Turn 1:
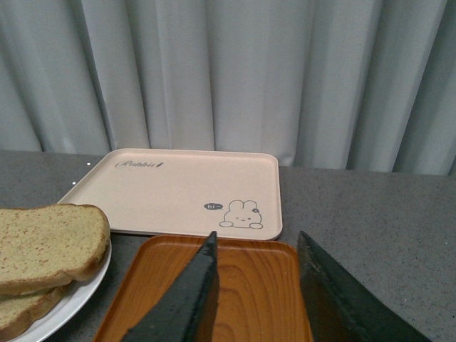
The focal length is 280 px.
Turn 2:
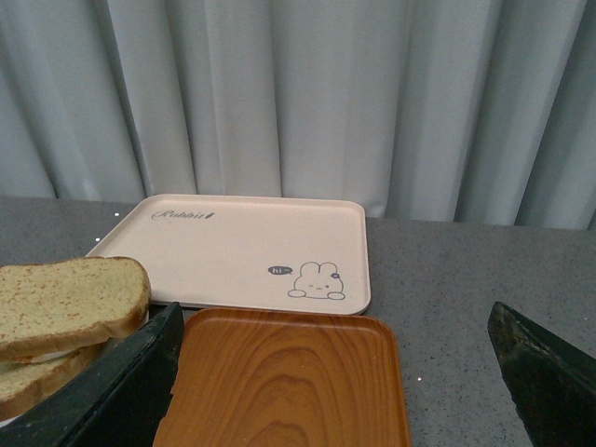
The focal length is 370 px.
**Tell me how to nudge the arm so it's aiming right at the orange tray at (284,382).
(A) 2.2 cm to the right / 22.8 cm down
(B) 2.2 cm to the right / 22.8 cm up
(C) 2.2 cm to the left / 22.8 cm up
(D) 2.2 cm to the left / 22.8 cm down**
(D)

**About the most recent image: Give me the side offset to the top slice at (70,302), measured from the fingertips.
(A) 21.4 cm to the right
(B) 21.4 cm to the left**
(B)

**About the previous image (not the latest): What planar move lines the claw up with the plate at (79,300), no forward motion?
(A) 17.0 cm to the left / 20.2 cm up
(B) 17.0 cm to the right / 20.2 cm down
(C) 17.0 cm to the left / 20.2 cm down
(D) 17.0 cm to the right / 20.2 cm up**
(C)

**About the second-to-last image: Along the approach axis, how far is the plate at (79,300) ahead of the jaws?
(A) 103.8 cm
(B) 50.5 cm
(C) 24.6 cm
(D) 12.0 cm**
(D)

